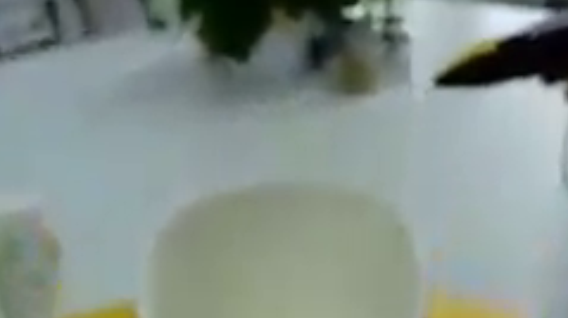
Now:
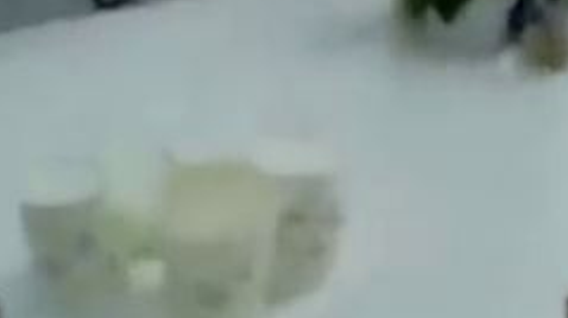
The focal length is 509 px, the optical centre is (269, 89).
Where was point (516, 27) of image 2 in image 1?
[319, 56]
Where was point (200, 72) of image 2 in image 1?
[9, 130]
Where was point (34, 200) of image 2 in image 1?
out of view
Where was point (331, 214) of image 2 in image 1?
[53, 248]
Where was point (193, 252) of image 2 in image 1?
out of view
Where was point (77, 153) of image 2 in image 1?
out of view
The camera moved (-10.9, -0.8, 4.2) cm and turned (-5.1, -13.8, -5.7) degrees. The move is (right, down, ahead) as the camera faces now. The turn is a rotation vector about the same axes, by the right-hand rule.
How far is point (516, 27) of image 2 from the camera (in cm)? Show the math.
Same point in image 1: (319, 56)
Lens distortion: too large to triangulate
Depth by eye ~ 76.5 cm
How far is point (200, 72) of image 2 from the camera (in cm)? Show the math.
Same point in image 1: (9, 130)
Lens distortion: too large to triangulate
Depth by eye ~ 66.7 cm
